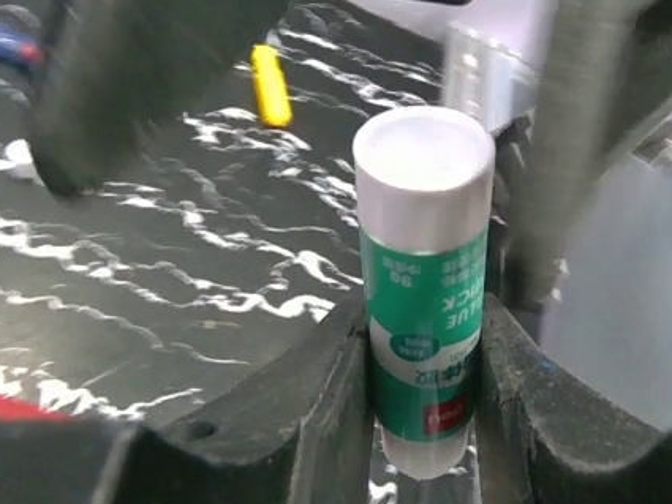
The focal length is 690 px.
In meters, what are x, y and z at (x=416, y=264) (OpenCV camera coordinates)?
(0.011, 0.002, 0.094)

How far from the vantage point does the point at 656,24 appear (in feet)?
0.383

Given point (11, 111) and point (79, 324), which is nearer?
point (79, 324)

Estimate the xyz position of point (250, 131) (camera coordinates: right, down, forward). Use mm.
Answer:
(-73, -106, 614)

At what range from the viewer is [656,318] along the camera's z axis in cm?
71.9

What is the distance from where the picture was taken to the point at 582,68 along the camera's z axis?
7.2 cm

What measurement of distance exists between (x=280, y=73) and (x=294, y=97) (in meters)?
0.029

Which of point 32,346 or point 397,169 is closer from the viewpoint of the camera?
point 397,169

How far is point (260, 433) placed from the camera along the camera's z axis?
0.076 m

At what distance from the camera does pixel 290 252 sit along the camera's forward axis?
1.878 feet

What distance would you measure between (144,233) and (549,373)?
0.470m

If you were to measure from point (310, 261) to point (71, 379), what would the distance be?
7.80 inches

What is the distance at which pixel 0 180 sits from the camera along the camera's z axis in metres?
0.507

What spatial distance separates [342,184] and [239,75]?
139 millimetres

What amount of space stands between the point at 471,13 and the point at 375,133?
2.514 ft

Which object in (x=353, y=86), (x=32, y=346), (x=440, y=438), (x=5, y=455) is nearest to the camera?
(x=5, y=455)

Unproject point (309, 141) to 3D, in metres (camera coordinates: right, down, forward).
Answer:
(-0.023, -0.102, 0.636)

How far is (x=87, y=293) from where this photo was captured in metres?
0.495

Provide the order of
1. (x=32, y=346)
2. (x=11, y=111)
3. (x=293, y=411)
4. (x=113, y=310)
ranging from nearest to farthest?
(x=293, y=411) < (x=32, y=346) < (x=113, y=310) < (x=11, y=111)

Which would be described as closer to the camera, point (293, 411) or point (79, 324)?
point (293, 411)

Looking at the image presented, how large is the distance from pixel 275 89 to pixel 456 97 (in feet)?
0.741

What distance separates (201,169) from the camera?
575 mm

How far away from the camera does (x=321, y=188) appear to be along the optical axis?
2.017ft
